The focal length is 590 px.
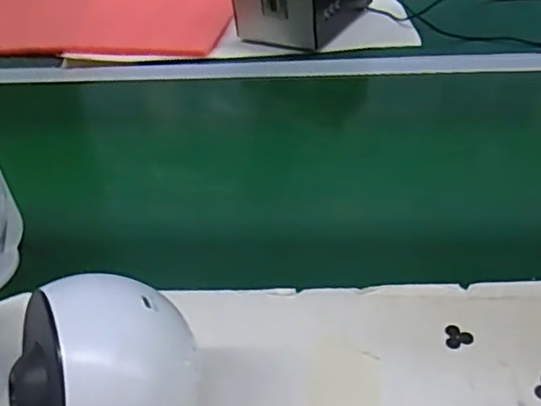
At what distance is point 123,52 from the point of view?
2.745 feet

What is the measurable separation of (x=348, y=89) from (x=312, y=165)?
188 mm

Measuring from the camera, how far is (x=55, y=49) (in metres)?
0.837

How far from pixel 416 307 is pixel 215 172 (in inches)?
37.87

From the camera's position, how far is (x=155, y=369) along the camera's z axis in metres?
0.289

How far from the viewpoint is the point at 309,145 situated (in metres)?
1.330

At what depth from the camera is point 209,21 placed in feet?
3.054

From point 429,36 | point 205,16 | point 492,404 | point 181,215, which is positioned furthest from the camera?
point 181,215

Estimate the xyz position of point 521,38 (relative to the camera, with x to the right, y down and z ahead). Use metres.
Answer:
(0.327, -0.215, 0.768)

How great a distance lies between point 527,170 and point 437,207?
207mm

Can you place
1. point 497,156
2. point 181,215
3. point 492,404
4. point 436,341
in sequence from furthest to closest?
1. point 181,215
2. point 497,156
3. point 436,341
4. point 492,404

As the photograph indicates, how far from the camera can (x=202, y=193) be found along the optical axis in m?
1.351

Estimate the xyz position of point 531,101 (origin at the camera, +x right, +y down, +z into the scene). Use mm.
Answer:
(512, -199, 1150)

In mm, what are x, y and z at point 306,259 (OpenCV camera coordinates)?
(86, 135, 1411)

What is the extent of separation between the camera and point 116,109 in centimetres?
130.3

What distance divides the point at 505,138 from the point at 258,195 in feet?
1.794

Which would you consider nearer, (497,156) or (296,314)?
(296,314)

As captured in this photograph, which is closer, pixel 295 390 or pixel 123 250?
pixel 295 390

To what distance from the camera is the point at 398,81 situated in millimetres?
1238

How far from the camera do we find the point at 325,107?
1294mm

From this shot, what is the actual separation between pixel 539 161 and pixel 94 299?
3.606 feet

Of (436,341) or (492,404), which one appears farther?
(436,341)

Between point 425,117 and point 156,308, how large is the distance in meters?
1.070
